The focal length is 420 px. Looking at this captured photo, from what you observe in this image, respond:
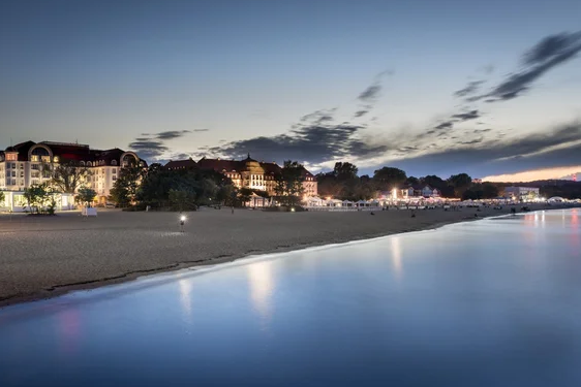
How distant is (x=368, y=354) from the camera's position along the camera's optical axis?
7417 millimetres

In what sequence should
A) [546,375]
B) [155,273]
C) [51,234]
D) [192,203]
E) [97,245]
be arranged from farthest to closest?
1. [192,203]
2. [51,234]
3. [97,245]
4. [155,273]
5. [546,375]

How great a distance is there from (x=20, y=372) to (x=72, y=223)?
27108 mm

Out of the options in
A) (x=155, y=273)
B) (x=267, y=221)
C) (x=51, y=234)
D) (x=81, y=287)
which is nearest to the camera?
(x=81, y=287)

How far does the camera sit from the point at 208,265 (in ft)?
49.7

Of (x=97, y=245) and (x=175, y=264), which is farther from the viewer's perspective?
(x=97, y=245)

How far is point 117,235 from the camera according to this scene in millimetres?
21635

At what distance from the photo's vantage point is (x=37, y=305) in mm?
9206

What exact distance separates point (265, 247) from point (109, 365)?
14.0 m

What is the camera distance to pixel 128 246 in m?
17.8

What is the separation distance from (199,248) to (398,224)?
87.4ft

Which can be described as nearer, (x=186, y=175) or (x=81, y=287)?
(x=81, y=287)

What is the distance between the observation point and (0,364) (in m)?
6.46

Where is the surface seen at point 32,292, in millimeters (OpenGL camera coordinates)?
(-6087, -2345, -9888)

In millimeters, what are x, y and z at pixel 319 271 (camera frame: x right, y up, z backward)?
(1081, -2891, -15340)

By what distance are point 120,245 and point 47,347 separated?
11.1 m

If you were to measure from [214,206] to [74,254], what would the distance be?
49.1 m

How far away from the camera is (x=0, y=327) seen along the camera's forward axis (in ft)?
25.9

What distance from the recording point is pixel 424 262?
18.2 m

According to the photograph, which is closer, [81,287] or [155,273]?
[81,287]

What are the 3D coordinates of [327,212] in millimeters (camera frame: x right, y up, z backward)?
(5617, -2870, -63898)

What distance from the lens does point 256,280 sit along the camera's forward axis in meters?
13.5

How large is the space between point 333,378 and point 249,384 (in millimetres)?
1285
